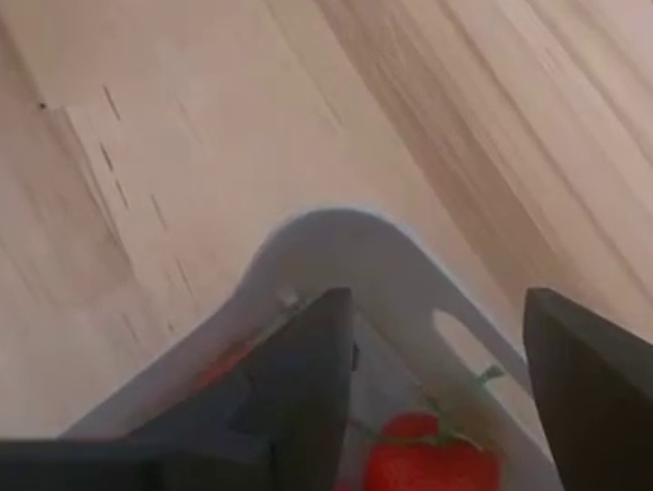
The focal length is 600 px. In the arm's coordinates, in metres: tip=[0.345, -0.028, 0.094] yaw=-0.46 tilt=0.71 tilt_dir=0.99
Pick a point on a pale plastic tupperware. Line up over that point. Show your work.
Pale plastic tupperware: at (340, 246)
Spot straight below the gripper: (392, 355)
Gap right in the image ≈ -0.020 m
Gap up in the image ≈ 0.020 m
Image right, in the arm's axes = (cos(yaw), sin(yaw)) = (cos(-0.46), sin(-0.46)) = (0.896, -0.444)
Image up, in the arm's axes = (-sin(yaw), cos(yaw)) = (0.444, 0.896)
Move = gap right × image right + gap up × image up = -0.020 × (0.896, -0.444) + 0.020 × (0.444, 0.896) = (-0.009, 0.027) m
Target = tip + move = (0.345, -0.028) + (-0.009, 0.027) = (0.336, -0.001) m
Length of the move = √((-0.009)² + 0.027²) = 0.028 m
Lined up before moving (within 0.02 m)? 0.028 ≥ 0.02, so no
